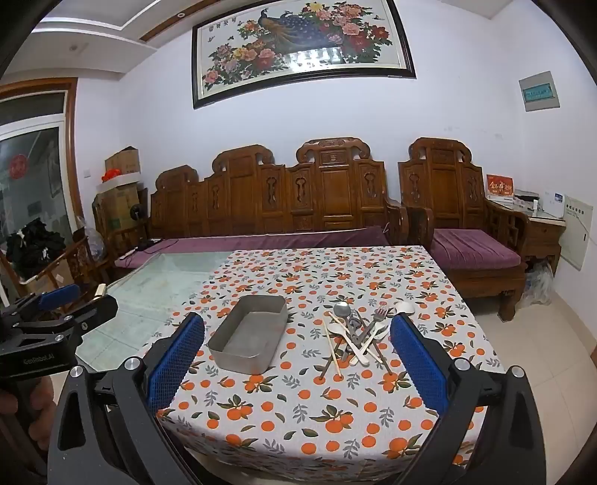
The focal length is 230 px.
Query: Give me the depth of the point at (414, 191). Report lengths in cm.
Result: roughly 141.7 cm
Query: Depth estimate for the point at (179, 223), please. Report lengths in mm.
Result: roughly 1878 mm
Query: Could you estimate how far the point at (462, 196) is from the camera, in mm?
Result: roughly 1310 mm
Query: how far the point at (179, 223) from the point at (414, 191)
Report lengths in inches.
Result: roughly 76.5 in
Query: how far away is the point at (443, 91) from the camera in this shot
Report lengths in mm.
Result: roughly 1140 mm
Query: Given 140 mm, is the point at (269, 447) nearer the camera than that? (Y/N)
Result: N
